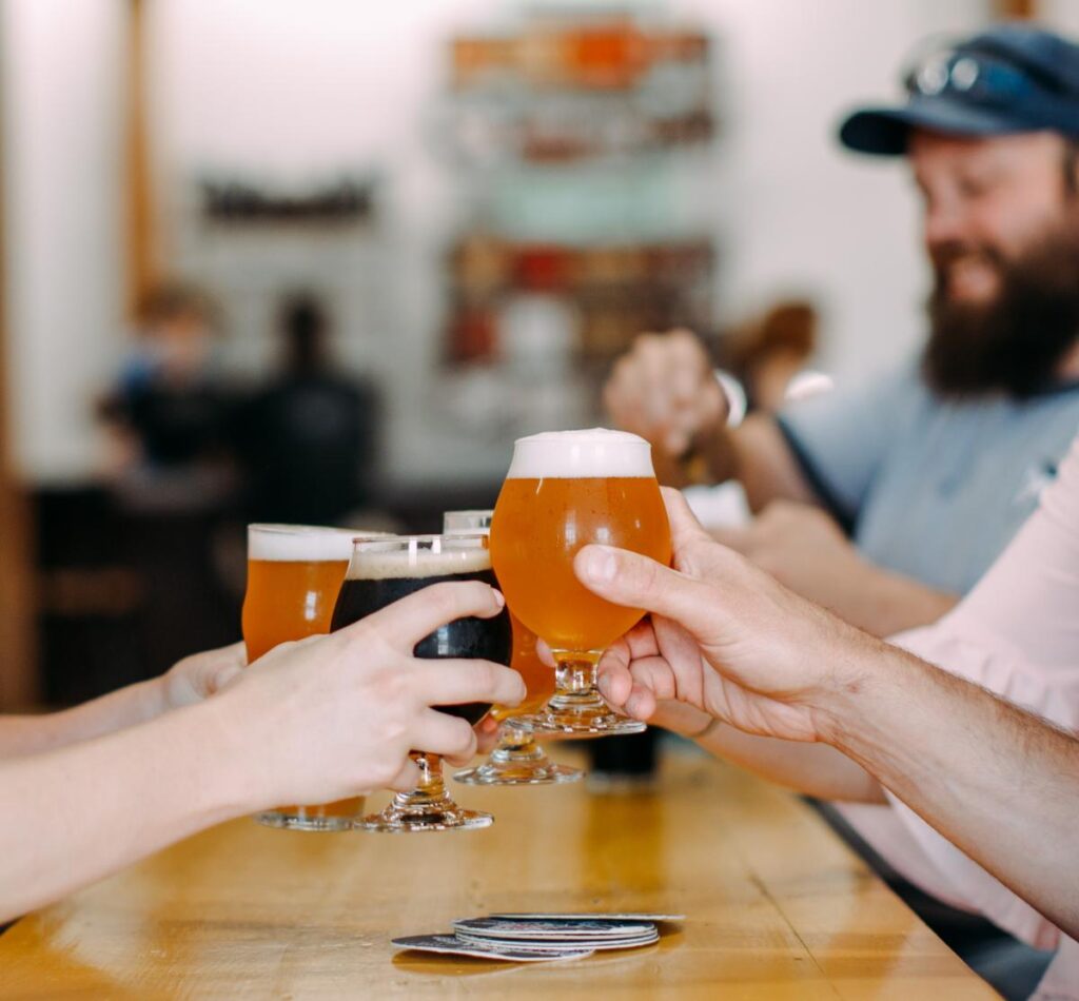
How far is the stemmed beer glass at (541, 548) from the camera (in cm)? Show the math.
Opposite edges: (580, 429), (580, 738)
Real size: about 27.0 cm
Size in the image = 738 - 429 = 309 px
Focal length: about 1450 px
Depth = focal length * real size / size in the image = 1450 * 27.0 / 309 = 126.7 cm
